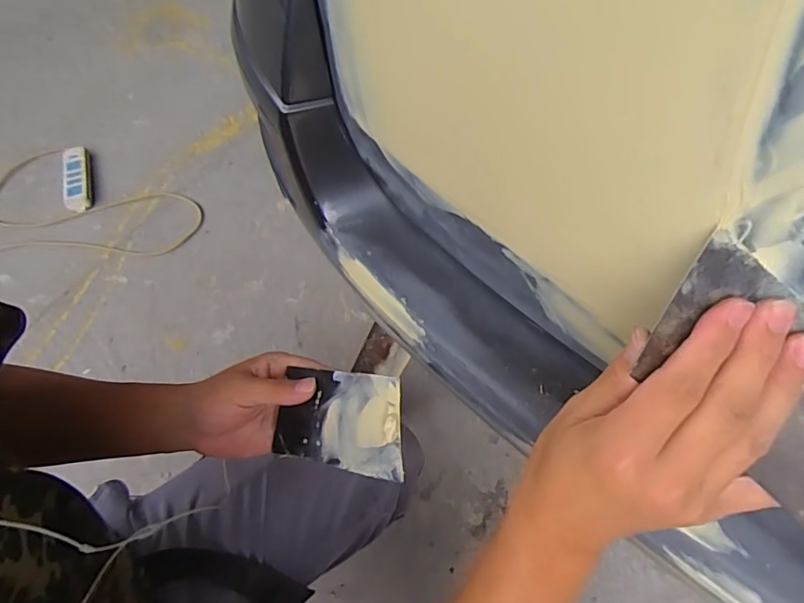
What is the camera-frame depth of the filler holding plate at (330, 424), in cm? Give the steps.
Edge pixels: (276, 424), (401, 424)
Actual size parallel to the image plane ~ 9.5 cm
Size in the image = 401 - 276 = 125 px
Focal length ~ 510 px
Depth = focal length * actual size / size in the image = 510 * 9.5 / 125 = 38.8 cm
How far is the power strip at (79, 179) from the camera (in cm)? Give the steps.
Edge pixels: (76, 146), (79, 213)
Actual size parallel to the image plane ~ 16.7 cm
Size in the image = sqrt((79 - 76)**2 + (213 - 146)**2) = 67 px
Depth = focal length * actual size / size in the image = 510 * 16.7 / 67 = 127.1 cm
